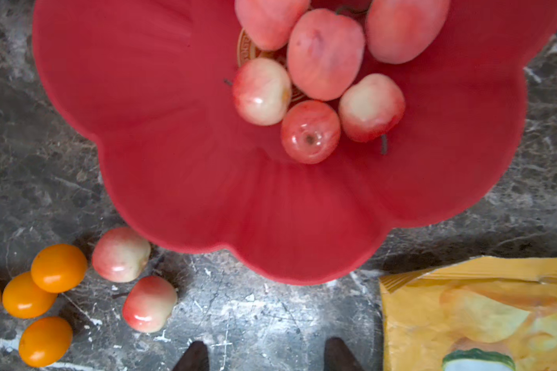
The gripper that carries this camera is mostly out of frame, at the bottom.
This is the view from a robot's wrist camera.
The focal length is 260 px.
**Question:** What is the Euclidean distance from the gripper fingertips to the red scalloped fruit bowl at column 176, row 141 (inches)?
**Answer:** About 5.1 in straight-line.

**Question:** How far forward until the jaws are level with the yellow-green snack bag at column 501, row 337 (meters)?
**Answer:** That'd be 0.051 m.

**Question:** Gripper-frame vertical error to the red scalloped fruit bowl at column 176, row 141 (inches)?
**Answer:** The up/down move of the end effector in its own frame that lines it up with the red scalloped fruit bowl at column 176, row 141 is 1.8 in up.

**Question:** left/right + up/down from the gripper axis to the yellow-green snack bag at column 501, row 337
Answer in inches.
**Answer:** Aligning the claw with the yellow-green snack bag at column 501, row 337 in the gripper's frame takes 5.7 in right and 2.1 in down.

